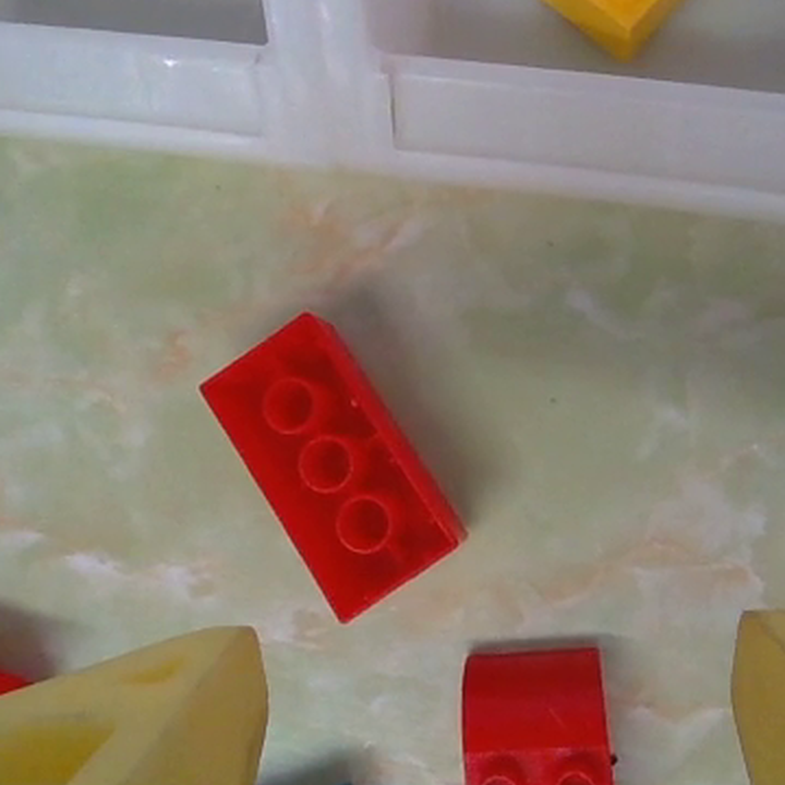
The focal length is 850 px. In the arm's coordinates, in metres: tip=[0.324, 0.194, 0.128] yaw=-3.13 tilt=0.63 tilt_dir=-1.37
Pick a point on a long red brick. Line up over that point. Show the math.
Long red brick: at (332, 463)
Where the gripper would land: (559, 561)
Offset right in the picture ≈ -0.050 m
Offset up in the picture ≈ 0.025 m
Picture right, in the arm's axes = (cos(yaw), sin(yaw)) = (cos(-3.13), sin(-3.13)) = (-1.000, -0.012)
Picture up, in the arm's axes = (-sin(yaw), cos(yaw)) = (0.012, -1.000)
Move = offset right · picture right + offset up · picture up = -0.050 · (-1.000, -0.012) + 0.025 · (0.012, -1.000) = (0.050, -0.024) m
Target = tip + move = (0.324, 0.194) + (0.050, -0.024) = (0.374, 0.170) m
Distance to move = √(0.050² + (-0.024)²) = 0.055 m
Lined up before the move (within 0.02 m)? 0.055 ≥ 0.02, so no
